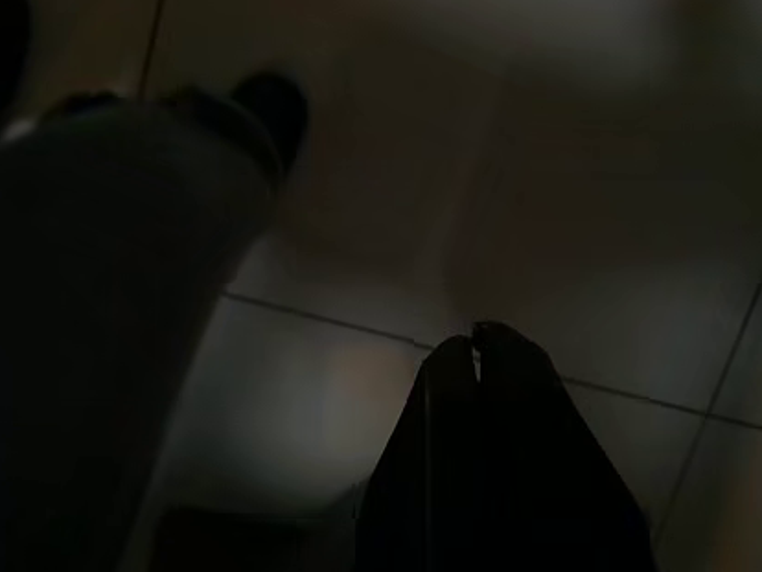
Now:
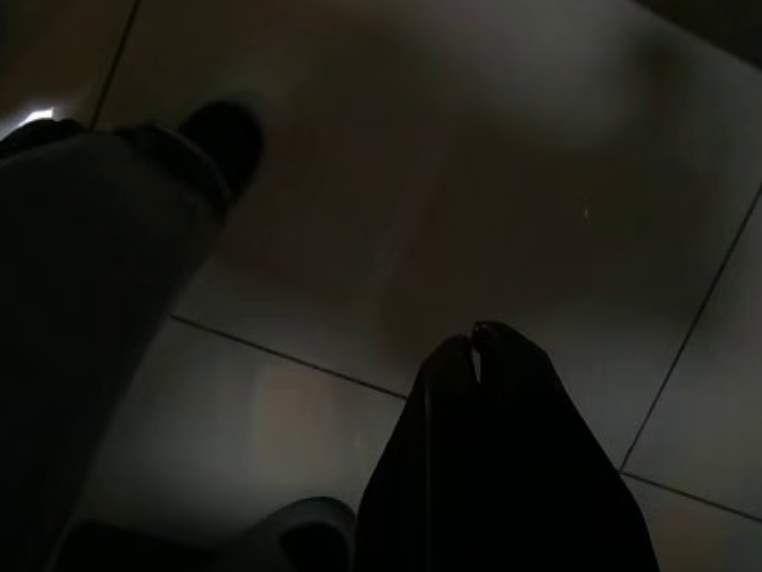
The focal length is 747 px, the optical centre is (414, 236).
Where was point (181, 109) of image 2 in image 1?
[221, 88]
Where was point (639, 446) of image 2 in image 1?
[725, 388]
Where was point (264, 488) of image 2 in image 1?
[344, 461]
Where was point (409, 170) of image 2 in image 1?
[458, 125]
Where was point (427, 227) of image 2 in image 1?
[482, 182]
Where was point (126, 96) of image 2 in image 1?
[165, 81]
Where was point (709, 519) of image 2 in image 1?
out of view
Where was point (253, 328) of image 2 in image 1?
[316, 302]
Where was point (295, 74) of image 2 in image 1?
[331, 39]
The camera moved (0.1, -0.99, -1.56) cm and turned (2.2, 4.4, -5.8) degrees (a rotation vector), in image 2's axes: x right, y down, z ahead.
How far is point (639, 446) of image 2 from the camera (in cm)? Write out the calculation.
In image 1: (725, 388)
Lens distortion: small
With the camera's turn undone = (725, 388) rotated by (-2.2, -4.4, 5.8) degrees = (644, 441)
Disparity in x = 644 - 639 = 5 px, too small to triangulate
Depth by eye ≈ 70.5 cm
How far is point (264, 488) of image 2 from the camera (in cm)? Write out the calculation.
In image 1: (344, 461)
Lens distortion: small
With the camera's turn undone = (344, 461) rotated by (-2.2, -4.4, 5.8) degrees = (260, 484)
Disparity in x = 260 - 264 = -4 px, too small to triangulate
Depth by eye ≈ 65.2 cm
